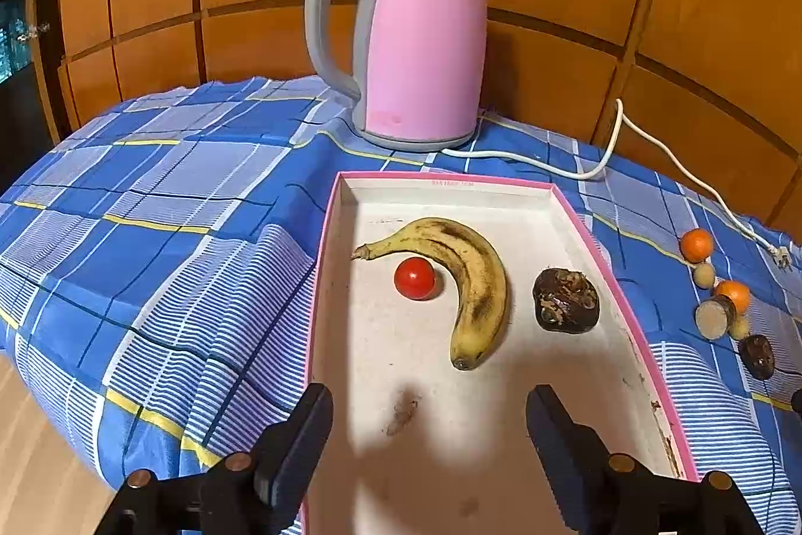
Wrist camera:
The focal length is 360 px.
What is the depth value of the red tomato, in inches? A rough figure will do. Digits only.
8
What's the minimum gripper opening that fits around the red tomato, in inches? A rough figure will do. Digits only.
1
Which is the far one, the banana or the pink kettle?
pink kettle
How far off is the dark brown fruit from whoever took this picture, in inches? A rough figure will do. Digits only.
8
